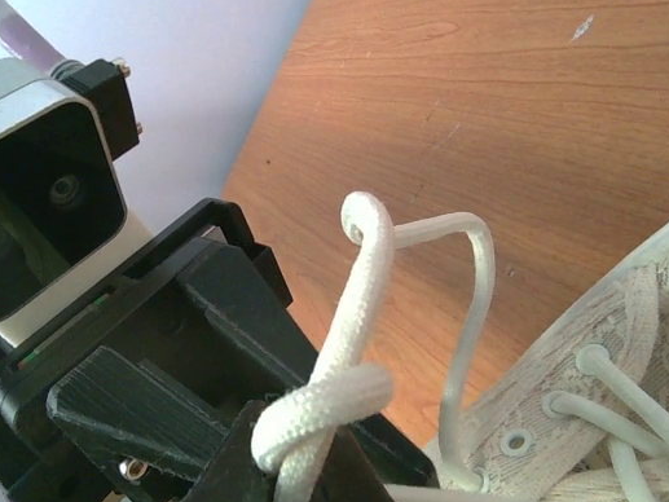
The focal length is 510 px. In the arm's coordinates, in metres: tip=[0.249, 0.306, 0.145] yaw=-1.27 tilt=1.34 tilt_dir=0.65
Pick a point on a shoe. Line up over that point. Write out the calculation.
Shoe: pixel (573, 453)
Going straight down, the gripper lands at: (535, 487)
Gap right in the picture: about 0.009 m
Gap up in the picture: about 0.008 m
Picture right, in the arm's axes = (cos(yaw), sin(yaw)) = (cos(-1.27), sin(-1.27)) = (0.296, -0.955)
Picture up, in the arm's axes = (-sin(yaw), cos(yaw)) = (0.955, 0.296)
Move = gap right * picture right + gap up * picture up = 0.009 * (0.296, -0.955) + 0.008 * (0.955, 0.296) = (0.010, -0.006) m
Target = tip + move = (0.249, 0.306) + (0.010, -0.006) = (0.259, 0.300) m
Length of the move = sqrt(0.010^2 + (-0.006)^2) = 0.012 m
Lined up before moving (within 0.02 m)? 0.012 < 0.02, so yes
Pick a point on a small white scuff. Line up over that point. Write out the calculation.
Small white scuff: pixel (582, 29)
Going straight down, the gripper lands at: (535, 487)
Gap right in the picture: about 0.058 m
Gap up in the picture: about 0.199 m
Picture right, in the arm's axes = (cos(yaw), sin(yaw)) = (cos(-1.27), sin(-1.27)) = (0.296, -0.955)
Picture up, in the arm's axes = (-sin(yaw), cos(yaw)) = (0.955, 0.296)
Move = gap right * picture right + gap up * picture up = 0.058 * (0.296, -0.955) + 0.199 * (0.955, 0.296) = (0.207, 0.004) m
Target = tip + move = (0.249, 0.306) + (0.207, 0.004) = (0.456, 0.310) m
Length of the move = sqrt(0.207^2 + 0.004^2) = 0.207 m
Lined up before moving (within 0.02 m)? 0.207 >= 0.02, so no
